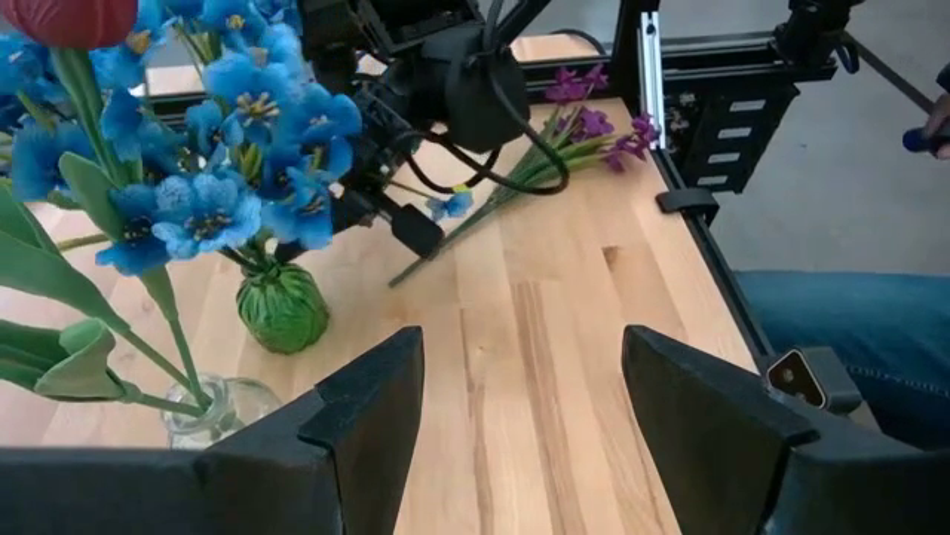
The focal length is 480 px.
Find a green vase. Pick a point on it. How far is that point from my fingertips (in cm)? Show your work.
Where the fingertips would meet: pixel (523, 356), depth ≈ 11.0 cm
Green vase: pixel (282, 305), depth ≈ 37.3 cm
Ahead = object depth − fingertip depth = 37.3 − 11.0 = 26.3 cm
Right of the fingertips ≈ -16.3 cm
Down from the fingertips ≈ 0.7 cm
Distance = √(ahead² + right² + down²) = √(26.3² + (-16.3)² + 0.7²) = 30.9 cm
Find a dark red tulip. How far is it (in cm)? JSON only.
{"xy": [86, 24], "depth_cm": 13.5}
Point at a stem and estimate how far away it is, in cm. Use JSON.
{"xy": [146, 400], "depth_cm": 19.7}
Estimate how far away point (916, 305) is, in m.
0.520
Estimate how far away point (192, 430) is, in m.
0.245
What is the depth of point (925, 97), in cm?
195.4
